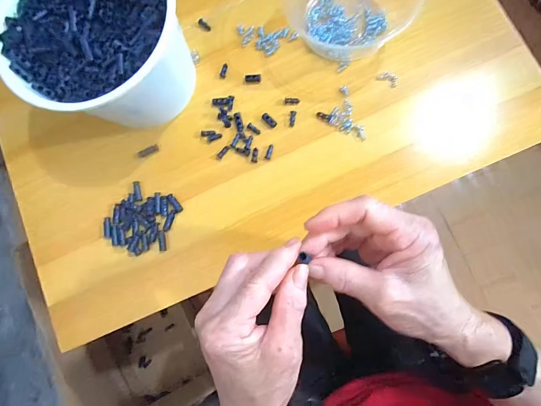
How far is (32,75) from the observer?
11.59 inches

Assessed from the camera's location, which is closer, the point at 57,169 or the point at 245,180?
the point at 245,180

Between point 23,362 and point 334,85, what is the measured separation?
988 mm

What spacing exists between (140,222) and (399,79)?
331mm

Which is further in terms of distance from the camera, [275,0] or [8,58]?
[275,0]

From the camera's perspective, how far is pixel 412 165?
1.115ft

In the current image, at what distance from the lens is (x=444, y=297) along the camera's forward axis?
21.0cm

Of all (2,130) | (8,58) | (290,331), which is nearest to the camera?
(290,331)

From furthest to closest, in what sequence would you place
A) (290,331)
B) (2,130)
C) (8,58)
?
(2,130)
(8,58)
(290,331)

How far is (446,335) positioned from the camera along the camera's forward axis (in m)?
0.217

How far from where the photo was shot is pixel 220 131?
0.369 m

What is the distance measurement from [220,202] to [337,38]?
0.738 feet

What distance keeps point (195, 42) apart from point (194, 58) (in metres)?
0.021

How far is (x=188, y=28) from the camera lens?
388 millimetres

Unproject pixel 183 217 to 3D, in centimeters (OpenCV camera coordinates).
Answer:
(-9.6, 1.7, 36.1)

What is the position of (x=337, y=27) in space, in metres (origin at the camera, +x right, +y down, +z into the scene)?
(0.076, -0.196, 0.356)

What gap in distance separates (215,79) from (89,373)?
2.362ft

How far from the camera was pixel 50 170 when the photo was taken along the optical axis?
0.395 metres

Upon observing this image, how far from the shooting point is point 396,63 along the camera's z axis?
1.153 ft

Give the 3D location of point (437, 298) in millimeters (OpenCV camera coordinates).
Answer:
(110, 63, 207)

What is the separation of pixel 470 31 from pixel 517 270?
26.89 inches

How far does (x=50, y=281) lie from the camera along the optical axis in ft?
1.227

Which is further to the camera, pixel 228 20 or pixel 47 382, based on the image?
pixel 47 382
